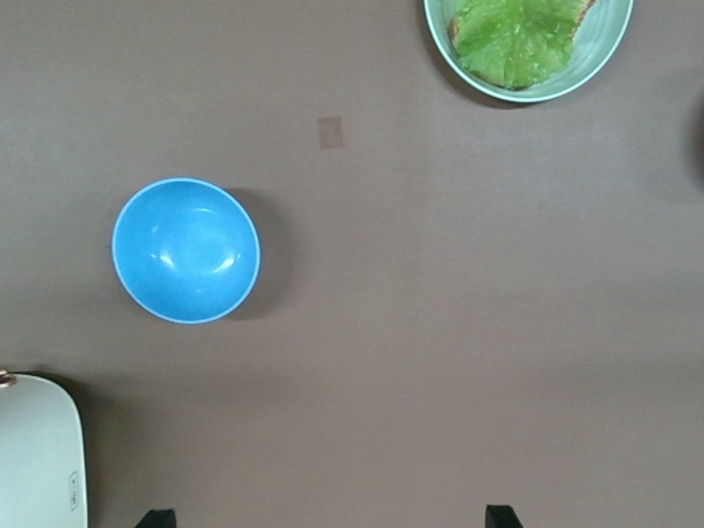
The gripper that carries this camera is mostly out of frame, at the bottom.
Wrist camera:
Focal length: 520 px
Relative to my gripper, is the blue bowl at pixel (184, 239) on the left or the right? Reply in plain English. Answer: For alignment with the blue bowl at pixel (184, 239), the direction of travel is left.
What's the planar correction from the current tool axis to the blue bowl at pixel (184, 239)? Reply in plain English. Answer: The sideways and vertical offset from the gripper's axis to the blue bowl at pixel (184, 239) is 17.6 cm left and 11.1 cm up.
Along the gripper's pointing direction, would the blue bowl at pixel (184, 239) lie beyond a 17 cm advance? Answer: Yes.
